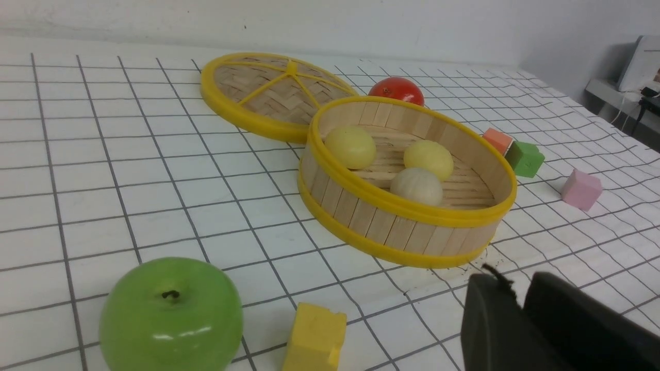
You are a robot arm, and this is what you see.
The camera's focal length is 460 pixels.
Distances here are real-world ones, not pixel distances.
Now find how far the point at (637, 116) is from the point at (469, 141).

1078 mm

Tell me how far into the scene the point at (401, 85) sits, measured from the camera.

593 mm

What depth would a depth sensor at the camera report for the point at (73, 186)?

396 mm

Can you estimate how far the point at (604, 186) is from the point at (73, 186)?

697 mm

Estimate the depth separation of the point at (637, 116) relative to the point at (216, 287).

1070 mm

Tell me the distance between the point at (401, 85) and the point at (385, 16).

306 mm

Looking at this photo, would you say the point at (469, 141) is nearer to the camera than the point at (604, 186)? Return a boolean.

True

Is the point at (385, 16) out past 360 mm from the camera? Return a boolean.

True

